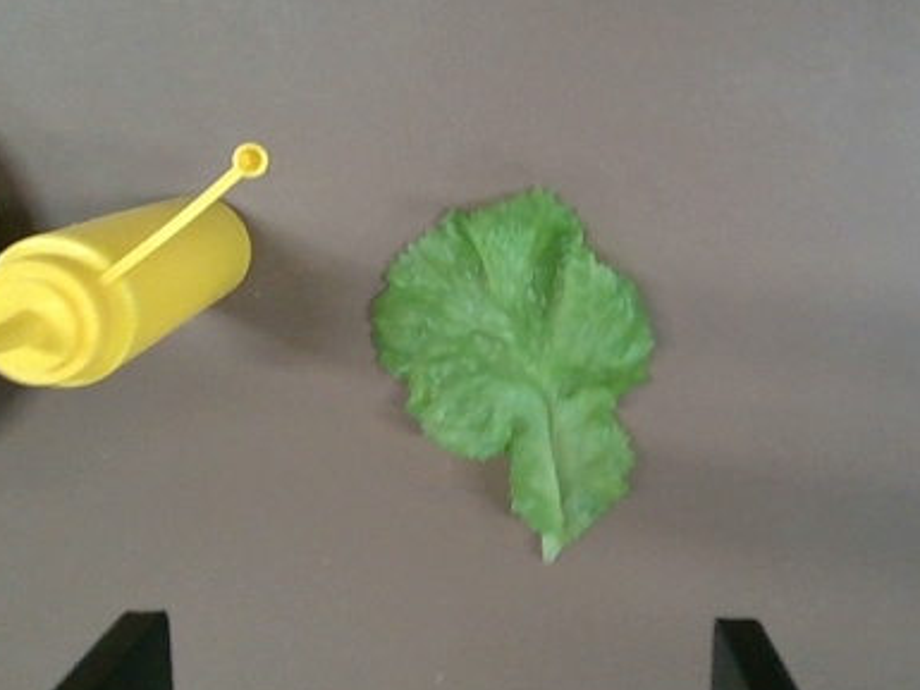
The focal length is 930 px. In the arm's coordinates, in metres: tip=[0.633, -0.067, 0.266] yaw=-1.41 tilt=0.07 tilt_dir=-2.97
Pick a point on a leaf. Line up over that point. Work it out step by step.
Leaf: at (512, 335)
Where the gripper would land: (479, 334)
Error right in the picture ≈ 0.014 m
Error up in the picture ≈ 0.000 m
Picture right, in the arm's axes = (cos(yaw), sin(yaw)) = (cos(-1.41), sin(-1.41)) = (0.160, -0.987)
Picture up, in the arm's axes = (-sin(yaw), cos(yaw)) = (0.987, 0.160)
Move = error right × picture right + error up × picture up = 0.014 × (0.160, -0.987) + 0.000 × (0.987, 0.160) = (0.002, -0.014) m
Target = tip + move = (0.633, -0.067) + (0.002, -0.014) = (0.635, -0.081) m
Length of the move = √(0.002² + (-0.014)²) = 0.014 m
Lined up before moving (within 0.02 m)? 0.014 < 0.02, so yes
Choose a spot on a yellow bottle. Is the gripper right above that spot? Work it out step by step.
Yellow bottle: at (82, 297)
Where the gripper would land: (479, 334)
Error right in the picture ≈ -0.111 m
Error up in the picture ≈ 0.041 m
Picture right, in the arm's axes = (cos(yaw), sin(yaw)) = (cos(-1.41), sin(-1.41)) = (0.160, -0.987)
Picture up, in the arm's axes = (-sin(yaw), cos(yaw)) = (0.987, 0.160)
Move = error right × picture right + error up × picture up = -0.111 × (0.160, -0.987) + 0.041 × (0.987, 0.160) = (0.023, 0.116) m
Target = tip + move = (0.633, -0.067) + (0.023, 0.116) = (0.656, 0.049) m
Length of the move = √(0.023² + 0.116²) = 0.118 m
Lined up (within 0.02 m)? 0.118 ≥ 0.02, so no
